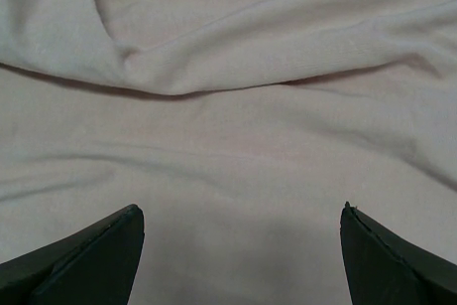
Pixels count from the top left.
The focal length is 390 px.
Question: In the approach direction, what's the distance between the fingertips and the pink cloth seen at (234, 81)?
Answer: About 95 mm

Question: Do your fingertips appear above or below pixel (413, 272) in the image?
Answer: Above

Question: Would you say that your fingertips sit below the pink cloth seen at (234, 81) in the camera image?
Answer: Yes

